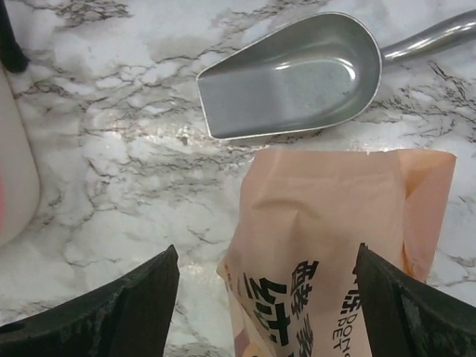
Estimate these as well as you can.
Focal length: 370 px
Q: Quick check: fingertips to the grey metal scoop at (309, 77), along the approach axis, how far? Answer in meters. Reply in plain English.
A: The approach depth from the fingertips to the grey metal scoop at (309, 77) is about 0.196 meters.
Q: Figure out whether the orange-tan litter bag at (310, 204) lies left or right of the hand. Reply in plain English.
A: With respect to the fingers, the orange-tan litter bag at (310, 204) is located on the right.
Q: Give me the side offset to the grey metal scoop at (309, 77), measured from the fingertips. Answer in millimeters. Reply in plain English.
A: I need to move sideways to line up with the grey metal scoop at (309, 77), and the move is 30 millimeters right.
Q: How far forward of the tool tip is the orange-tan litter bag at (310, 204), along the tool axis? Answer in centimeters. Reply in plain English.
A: Moving straight along its axis, the tool tip reaches the level of the orange-tan litter bag at (310, 204) after 1.4 centimeters.
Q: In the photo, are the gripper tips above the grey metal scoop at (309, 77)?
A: No.
